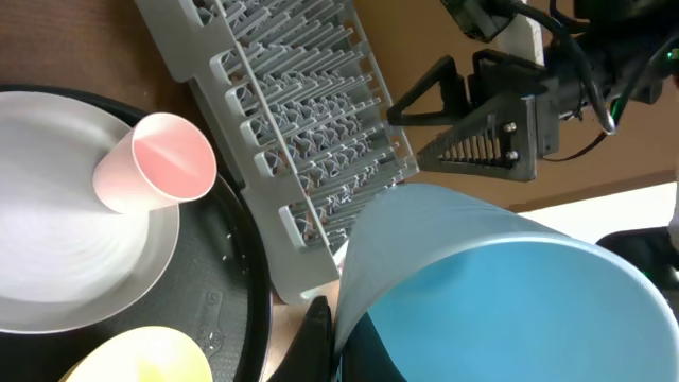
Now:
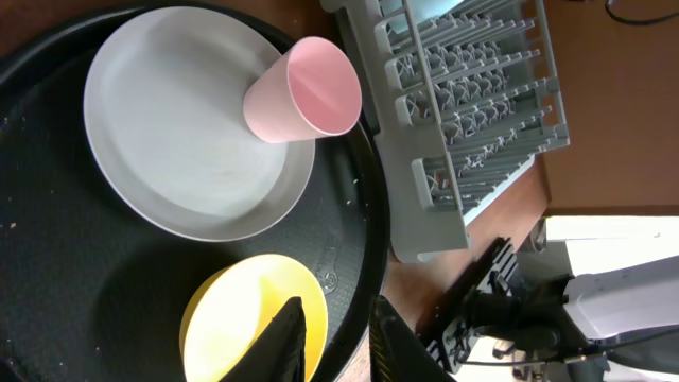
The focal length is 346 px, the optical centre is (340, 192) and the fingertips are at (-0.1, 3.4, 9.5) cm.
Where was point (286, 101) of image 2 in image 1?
[137, 175]
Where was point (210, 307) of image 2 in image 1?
out of view
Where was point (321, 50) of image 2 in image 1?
[169, 124]
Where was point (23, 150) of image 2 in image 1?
out of view
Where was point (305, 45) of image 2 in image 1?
[149, 122]
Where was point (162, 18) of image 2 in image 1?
out of view
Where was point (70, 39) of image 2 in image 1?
out of view
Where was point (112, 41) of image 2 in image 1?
out of view
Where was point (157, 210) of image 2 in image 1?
out of view
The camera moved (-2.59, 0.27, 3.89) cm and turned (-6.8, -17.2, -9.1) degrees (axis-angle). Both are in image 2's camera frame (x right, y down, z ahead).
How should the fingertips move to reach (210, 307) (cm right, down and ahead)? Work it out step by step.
In image 1: out of view, so can't triangulate
Estimated depth ~ 26.9 cm
Right of the camera = (x - centre x) * depth / focal length = (210 - 340) * 26.9 / 346 = -10.1 cm
Down from the camera = (y - centre y) * depth / focal length = (307 - 192) * 26.9 / 346 = 8.9 cm
From the fingertips = (right, down, depth) - fingertips = (-10.1, 8.9, 26.9) - (-0.1, 3.4, 9.5) = (-10.0, 5.5, 17.4) cm
Between the fingers? no
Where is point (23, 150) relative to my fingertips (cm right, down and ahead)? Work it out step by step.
In image 1: out of view, so can't triangulate
Estimated depth ~ 21.0 cm
Right of the camera ~ -19.5 cm
Down from the camera ~ -2.6 cm
From the fingertips = (right, down, depth) - fingertips = (-19.5, -2.6, 21.0) - (-0.1, 3.4, 9.5) = (-19.4, -6.0, 11.5) cm
Between the fingers? no
